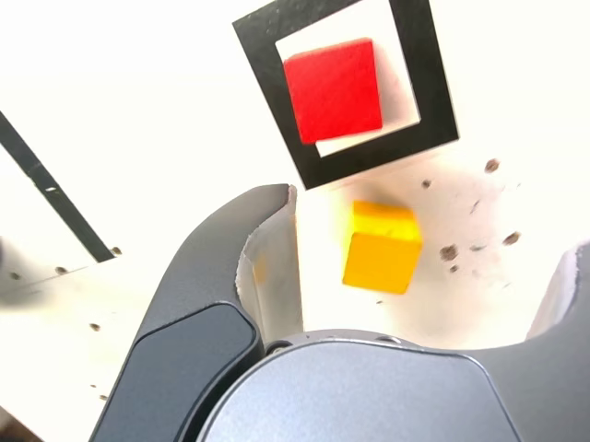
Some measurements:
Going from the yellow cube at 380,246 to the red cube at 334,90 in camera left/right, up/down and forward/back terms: 3.0 cm to the left, 7.5 cm up and 3.7 cm back.
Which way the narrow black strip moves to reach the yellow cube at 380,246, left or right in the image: right.
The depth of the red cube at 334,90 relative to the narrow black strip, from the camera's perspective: closer.
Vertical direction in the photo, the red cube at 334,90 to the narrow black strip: down.
